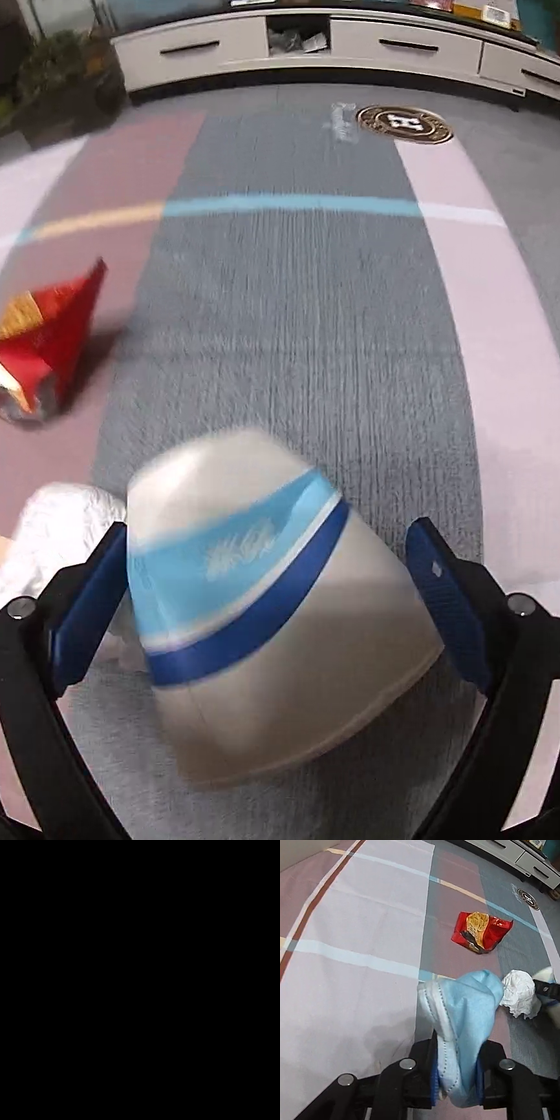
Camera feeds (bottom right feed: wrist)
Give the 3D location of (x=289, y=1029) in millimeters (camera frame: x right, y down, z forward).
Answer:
(-119, 44, 149)

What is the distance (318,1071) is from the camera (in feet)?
0.469

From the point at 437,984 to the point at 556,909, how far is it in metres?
2.431

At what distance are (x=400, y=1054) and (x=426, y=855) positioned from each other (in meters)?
0.378

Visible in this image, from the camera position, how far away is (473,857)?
4.987ft

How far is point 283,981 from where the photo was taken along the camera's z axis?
16.5 cm

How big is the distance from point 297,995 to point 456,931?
21.6 cm

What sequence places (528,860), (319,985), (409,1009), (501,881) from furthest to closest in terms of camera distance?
(528,860), (501,881), (409,1009), (319,985)

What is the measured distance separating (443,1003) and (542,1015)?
9.84 inches

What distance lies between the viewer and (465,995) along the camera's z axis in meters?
0.095

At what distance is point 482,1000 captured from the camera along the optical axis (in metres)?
0.091

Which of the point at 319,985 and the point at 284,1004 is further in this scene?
the point at 319,985

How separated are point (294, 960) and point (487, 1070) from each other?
0.197m

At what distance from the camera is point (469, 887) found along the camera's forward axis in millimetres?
362

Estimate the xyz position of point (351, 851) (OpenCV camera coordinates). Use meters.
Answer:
(-0.131, -0.223, 0.291)

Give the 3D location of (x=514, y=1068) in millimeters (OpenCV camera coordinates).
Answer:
(36, 36, 68)

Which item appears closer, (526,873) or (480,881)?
(480,881)

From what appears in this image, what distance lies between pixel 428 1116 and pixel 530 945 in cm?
34.5

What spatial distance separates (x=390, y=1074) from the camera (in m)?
0.073

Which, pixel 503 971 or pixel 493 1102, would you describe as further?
pixel 503 971

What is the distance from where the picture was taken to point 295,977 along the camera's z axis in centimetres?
17.2

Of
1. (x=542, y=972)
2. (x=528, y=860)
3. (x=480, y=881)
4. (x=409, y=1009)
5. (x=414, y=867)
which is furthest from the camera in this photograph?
(x=528, y=860)

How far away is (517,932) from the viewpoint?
0.349m
